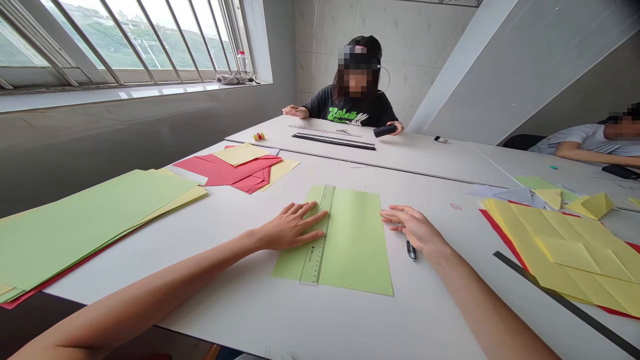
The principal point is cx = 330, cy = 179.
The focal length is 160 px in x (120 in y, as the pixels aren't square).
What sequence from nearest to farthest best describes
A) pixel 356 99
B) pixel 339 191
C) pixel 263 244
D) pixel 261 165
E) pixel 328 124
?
pixel 263 244 → pixel 339 191 → pixel 261 165 → pixel 356 99 → pixel 328 124

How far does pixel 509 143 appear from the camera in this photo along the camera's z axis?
132.0 centimetres

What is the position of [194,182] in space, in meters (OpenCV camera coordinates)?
(-0.373, 0.012, 0.433)

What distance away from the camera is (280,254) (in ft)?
0.996

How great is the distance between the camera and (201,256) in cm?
23.7

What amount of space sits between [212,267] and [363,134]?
90.5 centimetres

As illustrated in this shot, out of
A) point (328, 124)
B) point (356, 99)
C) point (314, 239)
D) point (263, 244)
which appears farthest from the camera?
point (328, 124)

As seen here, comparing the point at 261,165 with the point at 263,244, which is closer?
the point at 263,244

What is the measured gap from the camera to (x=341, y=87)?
2.741 ft

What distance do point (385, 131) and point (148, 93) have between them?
108.5 centimetres

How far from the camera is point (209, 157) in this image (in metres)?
0.542

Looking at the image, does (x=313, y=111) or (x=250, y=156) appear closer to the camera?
(x=250, y=156)

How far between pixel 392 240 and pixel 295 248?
21.5 cm

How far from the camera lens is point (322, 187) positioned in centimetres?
47.5

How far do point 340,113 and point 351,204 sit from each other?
33.49 inches

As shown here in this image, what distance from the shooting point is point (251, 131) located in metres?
0.730

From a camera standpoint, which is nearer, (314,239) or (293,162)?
(314,239)

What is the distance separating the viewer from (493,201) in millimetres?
515

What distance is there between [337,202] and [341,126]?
74.0 centimetres

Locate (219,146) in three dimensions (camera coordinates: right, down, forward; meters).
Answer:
(-0.435, -0.174, 0.619)

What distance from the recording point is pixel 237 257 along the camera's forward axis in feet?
0.821

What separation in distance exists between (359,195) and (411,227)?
196mm

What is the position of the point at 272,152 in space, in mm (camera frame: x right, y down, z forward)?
(-223, -141, 611)
